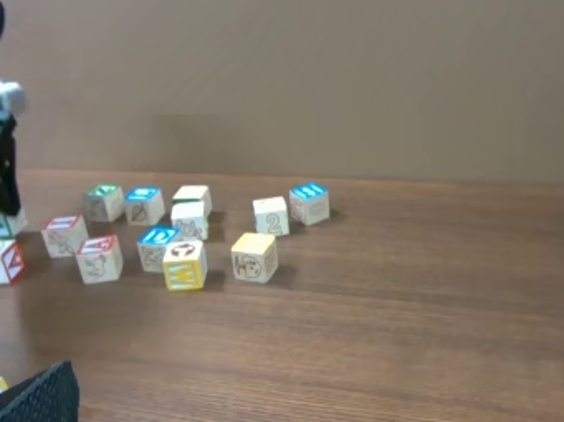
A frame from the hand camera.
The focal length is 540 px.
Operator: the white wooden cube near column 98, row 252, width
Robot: Approximately 3.6 cm
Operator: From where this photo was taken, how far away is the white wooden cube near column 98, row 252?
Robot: Approximately 45.9 cm
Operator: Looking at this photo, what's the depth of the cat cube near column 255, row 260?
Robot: Approximately 44.8 cm
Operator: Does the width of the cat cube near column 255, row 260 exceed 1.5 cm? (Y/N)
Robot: Y
